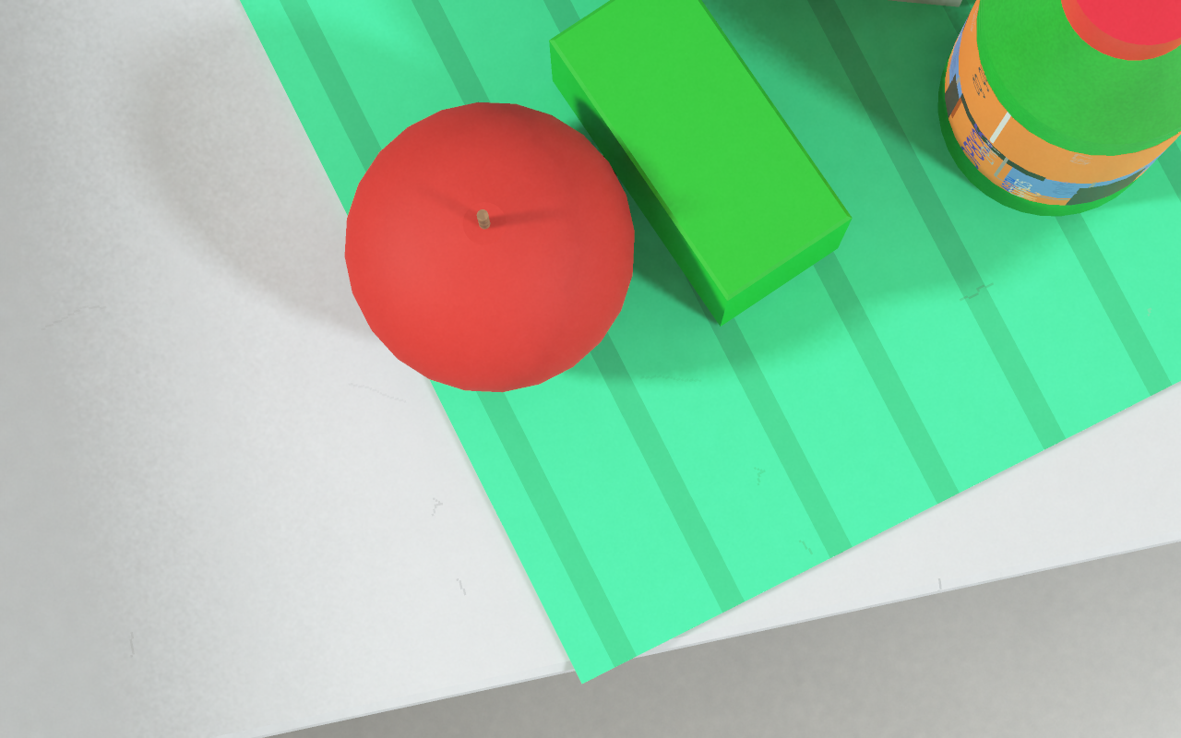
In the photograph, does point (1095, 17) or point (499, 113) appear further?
point (499, 113)

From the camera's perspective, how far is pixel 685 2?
2.118ft

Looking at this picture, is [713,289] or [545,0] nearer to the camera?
[713,289]

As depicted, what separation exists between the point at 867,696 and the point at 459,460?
2.258 ft

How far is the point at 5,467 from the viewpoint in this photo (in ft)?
2.222

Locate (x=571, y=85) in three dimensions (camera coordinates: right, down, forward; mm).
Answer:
(-4, -66, 658)

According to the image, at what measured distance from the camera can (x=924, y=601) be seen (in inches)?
52.69

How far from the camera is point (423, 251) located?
0.622 meters

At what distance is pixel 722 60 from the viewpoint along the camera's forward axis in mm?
644

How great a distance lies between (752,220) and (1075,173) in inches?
2.85

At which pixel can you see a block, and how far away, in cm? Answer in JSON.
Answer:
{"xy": [698, 148], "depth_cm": 64.1}

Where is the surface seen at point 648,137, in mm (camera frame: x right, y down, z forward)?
(13, -52, 642)

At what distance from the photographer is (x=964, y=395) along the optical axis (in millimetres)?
677

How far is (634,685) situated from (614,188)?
72.1 centimetres

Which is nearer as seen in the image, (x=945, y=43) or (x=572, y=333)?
(x=572, y=333)

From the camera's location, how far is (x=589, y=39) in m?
0.645

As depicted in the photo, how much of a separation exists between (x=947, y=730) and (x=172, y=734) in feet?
2.355

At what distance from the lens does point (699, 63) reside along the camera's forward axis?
25.34 inches
